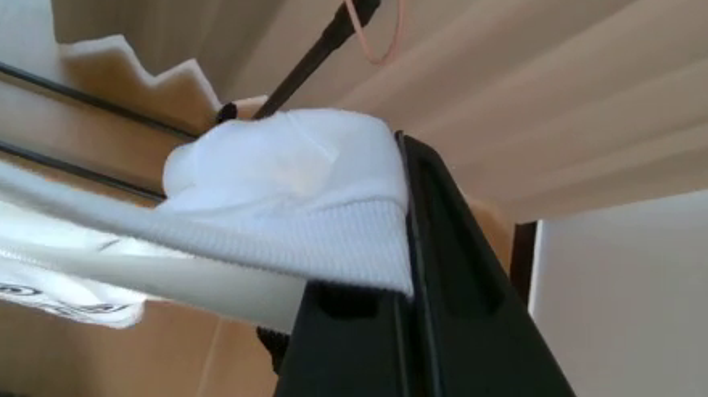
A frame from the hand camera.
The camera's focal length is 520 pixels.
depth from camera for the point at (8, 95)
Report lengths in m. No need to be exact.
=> 1.11
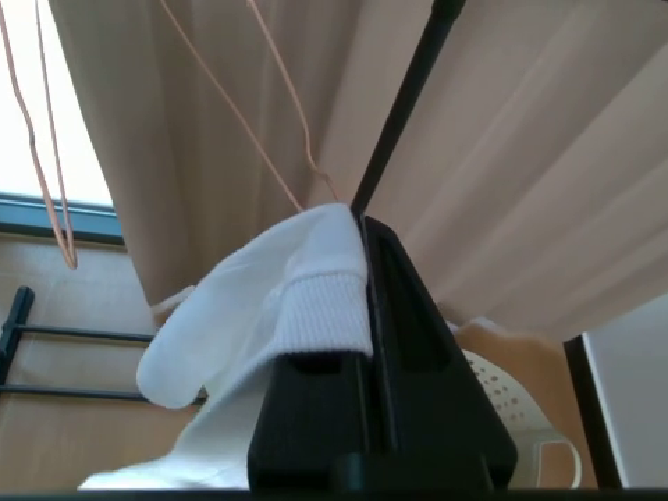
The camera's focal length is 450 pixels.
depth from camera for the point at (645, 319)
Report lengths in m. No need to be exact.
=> 1.27
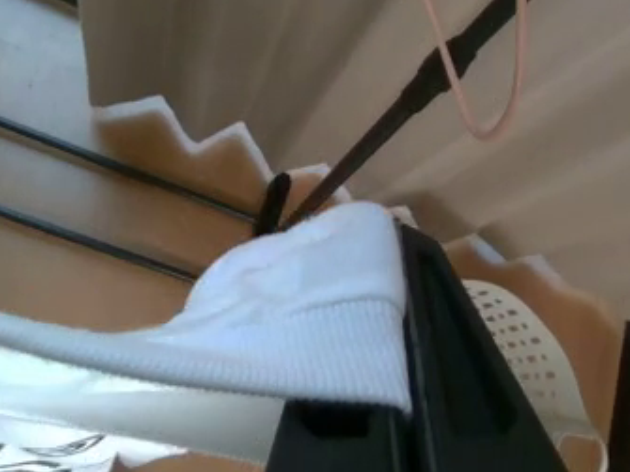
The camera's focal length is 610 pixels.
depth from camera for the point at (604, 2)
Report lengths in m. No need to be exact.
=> 0.66
